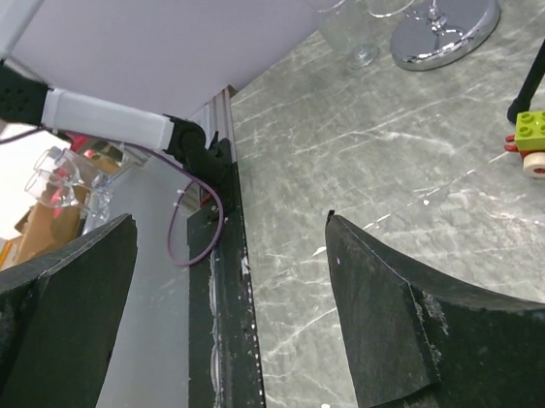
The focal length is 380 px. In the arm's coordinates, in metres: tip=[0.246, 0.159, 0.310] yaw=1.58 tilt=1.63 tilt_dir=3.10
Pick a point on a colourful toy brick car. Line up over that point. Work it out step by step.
Colourful toy brick car: at (528, 142)
Spot straight below the gripper: (457, 394)
Gap right in the image: about 0.144 m
Gap up in the image: about 0.178 m
Image right, in the arm's axes = (cos(yaw), sin(yaw)) = (cos(1.58), sin(1.58)) = (-0.009, 1.000)
Image up, in the arm's axes = (-sin(yaw), cos(yaw)) = (-1.000, -0.009)
Move = gap right * image right + gap up * image up = 0.144 * (-0.009, 1.000) + 0.178 * (-1.000, -0.009) = (-0.179, 0.142) m
Goal = tip + move = (0.246, 0.159) + (-0.179, 0.142) = (0.067, 0.301) m
Length of the move = sqrt((-0.179)^2 + 0.142^2) = 0.228 m
Already lined up (within 0.02 m)? 0.228 >= 0.02, so no
